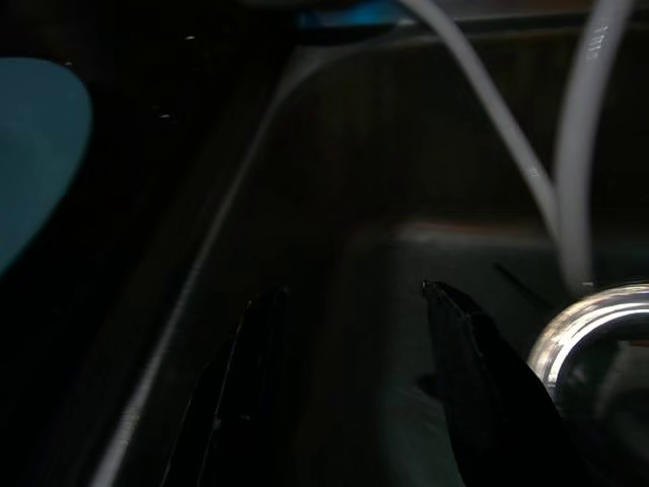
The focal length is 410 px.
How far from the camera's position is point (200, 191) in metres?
0.173

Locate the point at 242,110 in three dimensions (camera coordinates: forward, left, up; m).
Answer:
(0.201, 0.039, 0.063)

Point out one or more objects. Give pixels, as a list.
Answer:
- steel bowl (593, 325)

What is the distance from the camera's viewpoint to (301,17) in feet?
0.769

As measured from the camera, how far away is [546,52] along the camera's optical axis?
215 mm

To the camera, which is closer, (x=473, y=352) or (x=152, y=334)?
(x=473, y=352)

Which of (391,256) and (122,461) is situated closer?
(122,461)

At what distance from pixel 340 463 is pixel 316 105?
21.4 cm

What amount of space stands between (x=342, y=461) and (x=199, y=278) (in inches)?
6.20

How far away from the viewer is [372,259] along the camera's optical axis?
32.0 centimetres

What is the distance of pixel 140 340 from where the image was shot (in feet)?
0.454

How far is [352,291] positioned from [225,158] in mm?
156

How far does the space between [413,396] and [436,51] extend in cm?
20.9

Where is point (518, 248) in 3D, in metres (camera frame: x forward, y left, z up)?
(0.304, -0.147, -0.008)

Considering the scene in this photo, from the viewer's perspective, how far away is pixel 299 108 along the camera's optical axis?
0.231 metres

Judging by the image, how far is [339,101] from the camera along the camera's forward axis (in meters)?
0.245

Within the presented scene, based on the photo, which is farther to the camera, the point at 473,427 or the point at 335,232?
the point at 335,232

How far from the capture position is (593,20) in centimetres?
18.3
